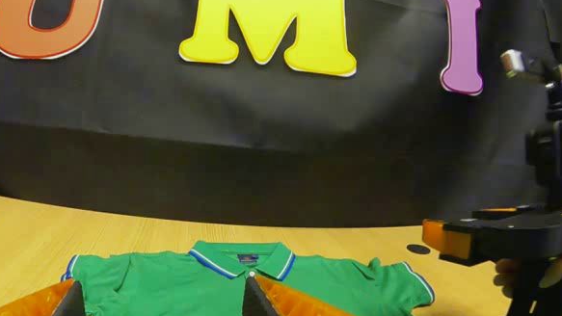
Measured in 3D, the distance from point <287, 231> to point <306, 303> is 490 millimetres.
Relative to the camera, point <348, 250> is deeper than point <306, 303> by 417 millimetres.
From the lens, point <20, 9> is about 409 millimetres away.
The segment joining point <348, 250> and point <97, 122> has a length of 543 millimetres.
